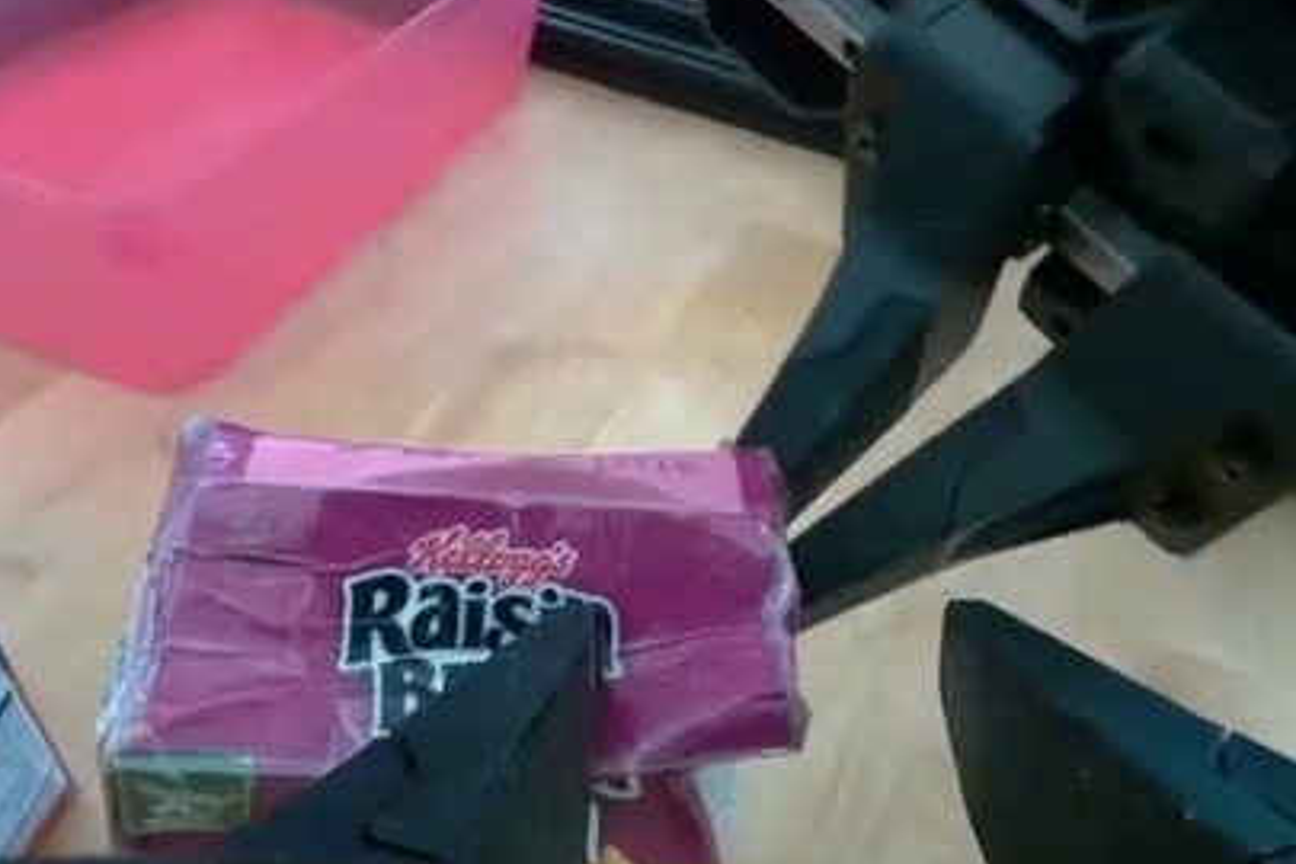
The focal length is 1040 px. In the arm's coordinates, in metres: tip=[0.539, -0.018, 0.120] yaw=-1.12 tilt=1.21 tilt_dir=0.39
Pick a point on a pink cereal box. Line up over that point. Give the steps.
Pink cereal box: pixel (475, 616)
Going straight down, the gripper lands at: (706, 802)
Error right in the image ≈ -0.030 m
Error up in the image ≈ 0.001 m
Image right, in the arm's axes = (cos(yaw), sin(yaw)) = (cos(-1.12), sin(-1.12)) = (0.436, -0.900)
Image up, in the arm's axes = (-sin(yaw), cos(yaw)) = (0.900, 0.436)
Move = error right × image right + error up × image up = -0.030 × (0.436, -0.900) + 0.001 × (0.900, 0.436) = (-0.012, 0.027) m
New position = tip + move = (0.539, -0.018) + (-0.012, 0.027) = (0.527, 0.009) m
Length of the move = √((-0.012)² + 0.027²) = 0.030 m
Lined up before moving (within 0.02 m)? 0.030 ≥ 0.02, so no
